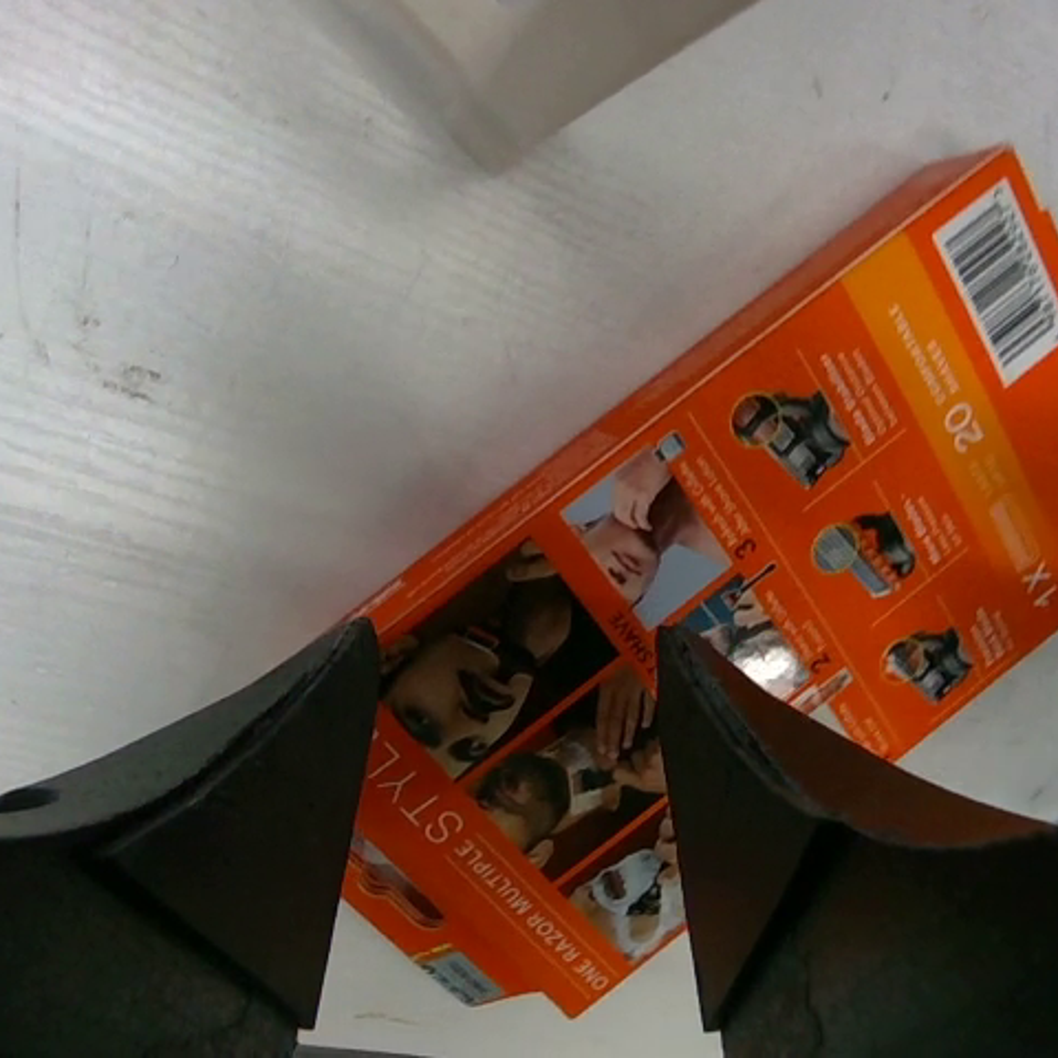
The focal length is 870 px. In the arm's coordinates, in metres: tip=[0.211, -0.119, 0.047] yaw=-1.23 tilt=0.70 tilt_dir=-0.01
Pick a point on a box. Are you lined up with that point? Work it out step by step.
Box: at (889, 474)
Where the gripper would land if lowered vertically: (508, 623)
Offset right in the image ~ 0.075 m
Offset up in the image ~ 0.024 m
Image right, in the arm's axes = (cos(yaw), sin(yaw)) = (cos(-1.23), sin(-1.23)) = (0.334, -0.942)
Image up, in the arm's axes = (-sin(yaw), cos(yaw)) = (0.942, 0.334)
Move = offset right * image right + offset up * image up = 0.075 * (0.334, -0.942) + 0.024 * (0.942, 0.334) = (0.048, -0.063) m
Target = tip + move = (0.211, -0.119) + (0.048, -0.063) = (0.259, -0.182) m
Length of the move = sqrt(0.048**2 + (-0.063)**2) = 0.079 m
Lined up (within 0.02 m)? 0.079 >= 0.02, so no
